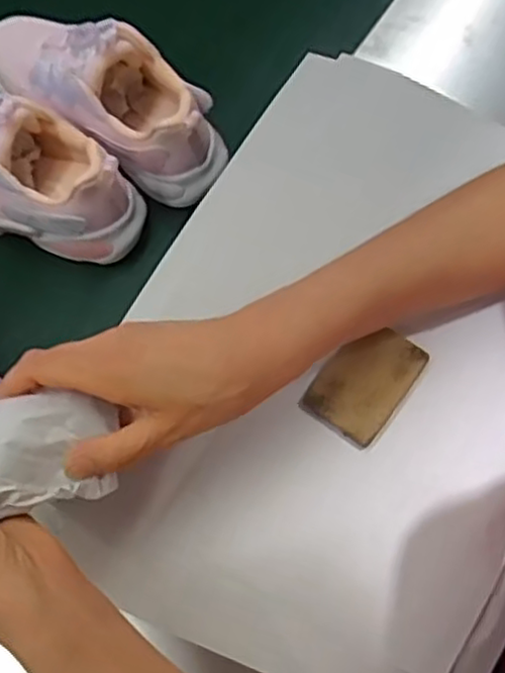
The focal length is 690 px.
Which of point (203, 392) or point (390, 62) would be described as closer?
point (203, 392)

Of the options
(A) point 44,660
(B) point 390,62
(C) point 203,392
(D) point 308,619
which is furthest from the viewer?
(B) point 390,62

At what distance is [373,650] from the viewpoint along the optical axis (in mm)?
383

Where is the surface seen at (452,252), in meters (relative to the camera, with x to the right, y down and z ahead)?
(0.108, -0.043, 0.372)

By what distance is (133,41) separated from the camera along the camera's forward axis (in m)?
0.532

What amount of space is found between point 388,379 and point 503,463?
0.090 m

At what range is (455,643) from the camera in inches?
15.43

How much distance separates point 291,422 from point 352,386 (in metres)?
0.045

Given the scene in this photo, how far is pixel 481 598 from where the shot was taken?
39.3 cm

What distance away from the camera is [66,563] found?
32.8cm

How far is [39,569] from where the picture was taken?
314mm

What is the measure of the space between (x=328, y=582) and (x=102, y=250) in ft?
1.025

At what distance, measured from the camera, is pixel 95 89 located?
1.712ft

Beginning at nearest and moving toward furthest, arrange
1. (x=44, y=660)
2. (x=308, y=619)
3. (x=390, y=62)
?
(x=44, y=660), (x=308, y=619), (x=390, y=62)

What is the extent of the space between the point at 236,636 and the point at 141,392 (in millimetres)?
157

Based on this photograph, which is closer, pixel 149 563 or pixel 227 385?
pixel 227 385

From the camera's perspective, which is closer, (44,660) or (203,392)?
(44,660)

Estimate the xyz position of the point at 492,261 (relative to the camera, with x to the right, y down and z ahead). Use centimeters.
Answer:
(13.2, -3.9, 38.0)

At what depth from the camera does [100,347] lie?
35.7 centimetres

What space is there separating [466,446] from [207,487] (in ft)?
0.545

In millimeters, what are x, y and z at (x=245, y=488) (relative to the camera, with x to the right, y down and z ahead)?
(-4, 96, 419)

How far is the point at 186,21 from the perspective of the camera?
79.8 cm

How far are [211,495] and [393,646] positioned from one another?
5.54 inches
